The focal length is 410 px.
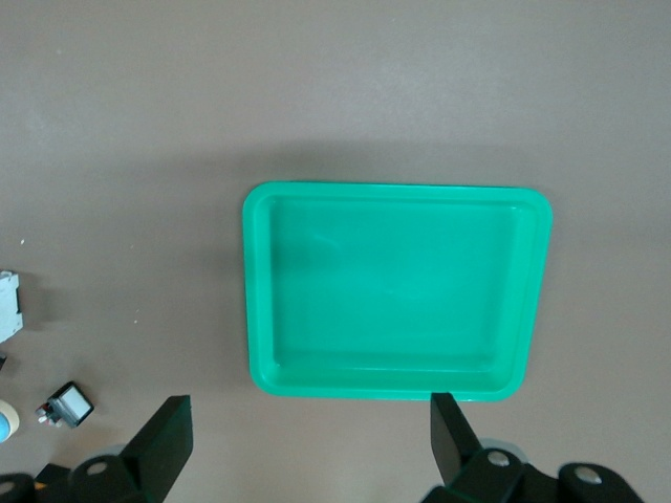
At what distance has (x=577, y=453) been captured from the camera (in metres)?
0.550

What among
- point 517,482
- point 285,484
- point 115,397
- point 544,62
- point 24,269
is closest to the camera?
point 517,482

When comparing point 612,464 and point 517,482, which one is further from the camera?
point 612,464

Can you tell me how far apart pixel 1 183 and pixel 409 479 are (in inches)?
25.04

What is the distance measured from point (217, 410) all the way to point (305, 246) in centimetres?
25.9

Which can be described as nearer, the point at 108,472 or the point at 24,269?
the point at 108,472

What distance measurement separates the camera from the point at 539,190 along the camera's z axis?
0.448 metres

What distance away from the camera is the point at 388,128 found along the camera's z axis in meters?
0.432

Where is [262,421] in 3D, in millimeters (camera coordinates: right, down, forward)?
(-102, 227, 545)

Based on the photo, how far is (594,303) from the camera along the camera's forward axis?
0.486m

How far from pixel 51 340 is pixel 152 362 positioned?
0.131 meters

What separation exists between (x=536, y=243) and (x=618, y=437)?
0.325 m

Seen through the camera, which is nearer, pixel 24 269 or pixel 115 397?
pixel 24 269

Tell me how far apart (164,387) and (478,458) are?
20.37 inches

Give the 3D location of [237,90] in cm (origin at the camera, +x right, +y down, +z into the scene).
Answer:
(-10.5, -17.1, 42.4)

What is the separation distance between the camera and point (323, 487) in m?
0.576

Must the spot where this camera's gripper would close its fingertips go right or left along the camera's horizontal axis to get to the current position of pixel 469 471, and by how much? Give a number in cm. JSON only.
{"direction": "right", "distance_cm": 4.4}

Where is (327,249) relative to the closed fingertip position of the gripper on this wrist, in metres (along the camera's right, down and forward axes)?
(-0.001, -0.064, 0.310)

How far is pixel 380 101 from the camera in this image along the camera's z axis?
0.424 metres

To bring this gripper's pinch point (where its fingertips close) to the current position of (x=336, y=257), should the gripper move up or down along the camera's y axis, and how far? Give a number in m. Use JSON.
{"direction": "up", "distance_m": 0.055}

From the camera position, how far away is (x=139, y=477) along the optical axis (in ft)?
0.365

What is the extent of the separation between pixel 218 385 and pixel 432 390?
0.899 ft

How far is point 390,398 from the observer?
497 mm

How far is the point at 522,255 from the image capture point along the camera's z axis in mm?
454

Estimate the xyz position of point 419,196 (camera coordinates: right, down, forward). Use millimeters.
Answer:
(87, -60, 433)

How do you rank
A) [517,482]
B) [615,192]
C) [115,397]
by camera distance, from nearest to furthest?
[517,482] < [615,192] < [115,397]

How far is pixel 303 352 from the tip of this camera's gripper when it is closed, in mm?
358
